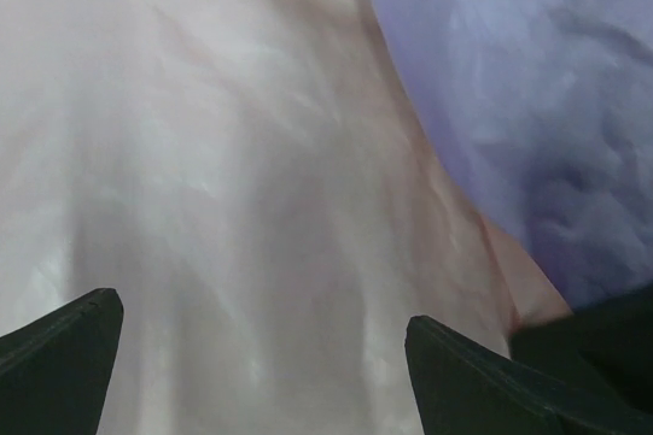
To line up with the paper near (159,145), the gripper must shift left.
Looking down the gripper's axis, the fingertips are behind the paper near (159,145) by 6 cm.
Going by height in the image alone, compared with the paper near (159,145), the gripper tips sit lower.
